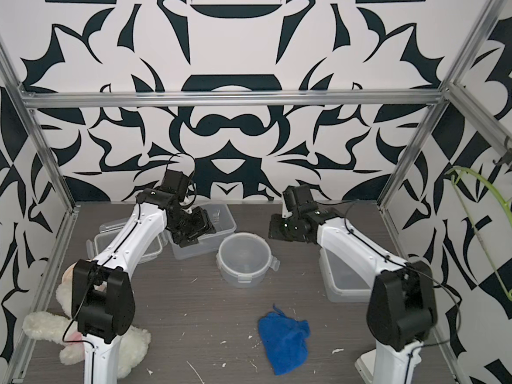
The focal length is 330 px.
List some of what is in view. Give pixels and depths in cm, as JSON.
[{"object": "blue microfiber cloth", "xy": [285, 337], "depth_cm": 85.9}, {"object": "white flat box", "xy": [366, 366], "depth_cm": 80.9}]
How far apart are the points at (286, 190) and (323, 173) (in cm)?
47.6
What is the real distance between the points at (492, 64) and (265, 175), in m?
0.65
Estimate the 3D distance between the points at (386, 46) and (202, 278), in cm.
80.6
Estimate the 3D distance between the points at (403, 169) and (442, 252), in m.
0.32
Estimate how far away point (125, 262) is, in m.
0.56
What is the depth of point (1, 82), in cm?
88.8
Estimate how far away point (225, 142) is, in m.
1.09
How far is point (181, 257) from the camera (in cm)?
107.0
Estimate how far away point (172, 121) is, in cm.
102.3
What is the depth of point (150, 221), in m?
0.64
